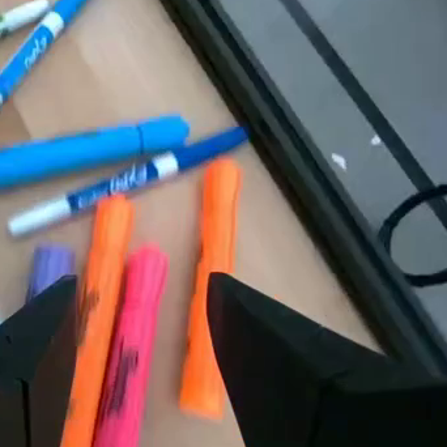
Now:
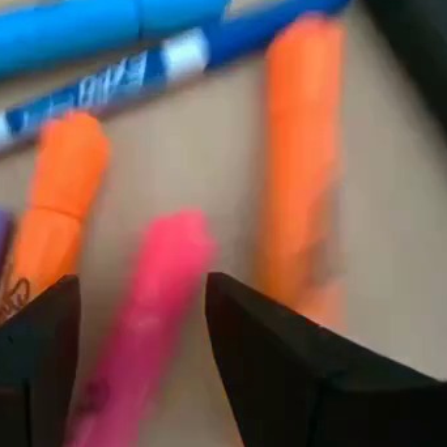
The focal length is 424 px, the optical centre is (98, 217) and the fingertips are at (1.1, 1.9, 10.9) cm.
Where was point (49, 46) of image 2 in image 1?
[92, 159]
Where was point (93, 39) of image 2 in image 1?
[116, 155]
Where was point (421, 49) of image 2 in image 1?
[285, 167]
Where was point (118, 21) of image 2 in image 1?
[130, 146]
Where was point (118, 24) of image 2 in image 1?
[130, 147]
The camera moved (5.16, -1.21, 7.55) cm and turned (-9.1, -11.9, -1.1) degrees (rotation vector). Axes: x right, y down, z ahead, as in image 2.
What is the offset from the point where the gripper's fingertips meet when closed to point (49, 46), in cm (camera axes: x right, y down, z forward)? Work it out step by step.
Same point in image 1: (92, 159)
Lens distortion: small
Corrected for the turn = (92, 159) rotated by (9.1, 11.9, 1.1) degrees = (185, 87)
Disparity in x = 185 − 49 = 136 px
Pixels from centre = 185 − 98 = 87 px
Depth = (focal length × move right − pixels from centre × move ahead) / disparity = (424 × 5.16 − 87 × 7.55) / 136 = (2187.84 − 656.85) / 136 = 1530.99 / 136 = 11.3 cm
Right of the camera = (x − centre x) × depth / focal length = (49 − 98) × 11.3 / 424 = -1.3 cm
Down from the camera = (y − centre y) × depth / focal length = (46 − 217) × 11.3 / 424 = -4.6 cm
Offset = (right, down, depth) − fingertips = (-1.3, -4.6, 11.3) − (1.1, 1.9, 10.9) = (-2.4, -6.5, 0.4) cm
If I closed now, would that point be between the fingertips? no
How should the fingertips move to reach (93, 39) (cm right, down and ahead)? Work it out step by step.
Same point in image 1: (116, 155)
Lens distortion: small
Corrected for the turn = (116, 155) rotated by (9.1, 11.9, 1.1) degrees = (211, 82)
Disparity in x = 211 − 93 = 118 px
Pixels from centre = 211 − 98 = 113 px
Depth = (focal length × move right − pixels from centre × move ahead) / disparity = (424 × 5.16 − 113 × 7.55) / 118 = (2187.84 − 853.15) / 118 = 1334.69 / 118 = 11.3 cm
Right of the camera = (x − centre x) × depth / focal length = (93 − 98) × 11.3 / 424 = -0.1 cm
Down from the camera = (y − centre y) × depth / focal length = (39 − 217) × 11.3 / 424 = -4.7 cm
Offset = (right, down, depth) − fingertips = (-0.1, -4.7, 11.3) − (1.1, 1.9, 10.9) = (-1.2, -6.6, 0.4) cm
If I closed now, would that point be between the fingertips? no
